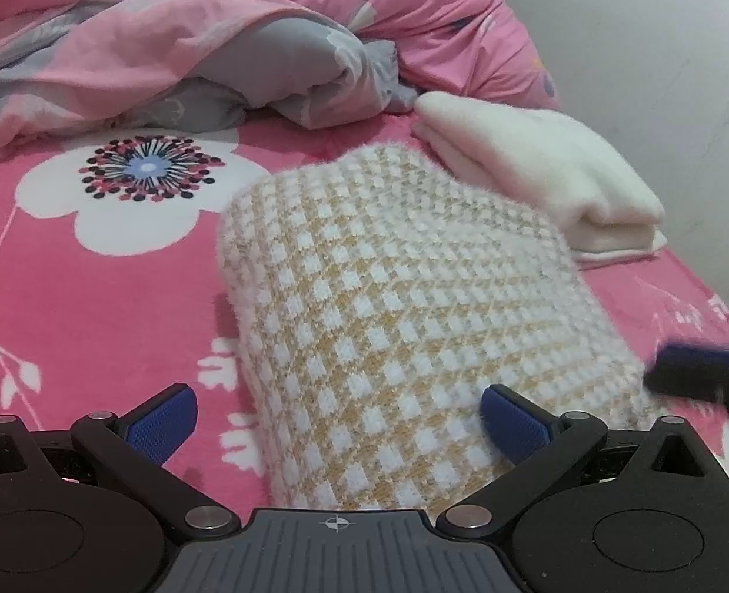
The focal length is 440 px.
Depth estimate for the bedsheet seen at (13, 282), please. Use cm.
Around 22.1 cm
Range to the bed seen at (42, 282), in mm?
Around 229 mm
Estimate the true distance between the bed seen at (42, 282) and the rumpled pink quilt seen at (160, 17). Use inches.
Around 10.8 in
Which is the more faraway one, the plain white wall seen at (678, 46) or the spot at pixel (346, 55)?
The plain white wall seen at (678, 46)
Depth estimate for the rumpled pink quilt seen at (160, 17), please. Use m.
Around 0.323 m
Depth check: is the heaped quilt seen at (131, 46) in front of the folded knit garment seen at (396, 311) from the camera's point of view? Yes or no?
No
